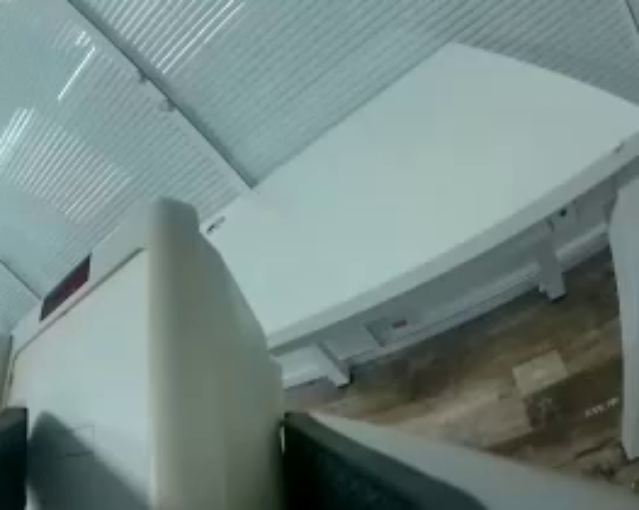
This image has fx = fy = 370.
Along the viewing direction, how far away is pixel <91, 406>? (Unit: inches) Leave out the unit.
3.1
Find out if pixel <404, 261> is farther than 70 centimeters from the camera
nope
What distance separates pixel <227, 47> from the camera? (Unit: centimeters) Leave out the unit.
79.2
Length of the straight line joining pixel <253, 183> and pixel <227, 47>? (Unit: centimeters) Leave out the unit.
37.1
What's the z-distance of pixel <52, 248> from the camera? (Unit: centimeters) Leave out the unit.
112.8
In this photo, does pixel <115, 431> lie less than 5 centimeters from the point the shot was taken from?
nope
